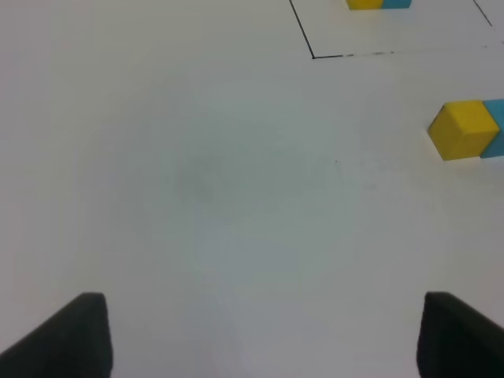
how much do we shift the wrist sideways to center the fingers on the yellow block seen at (465,127)
Answer in a sentence.
Answer:
It comes to 18.6 cm right.
Would the gripper still be short of the yellow block seen at (465,127) after advancing 10 cm in the direction it points?
Answer:
Yep.
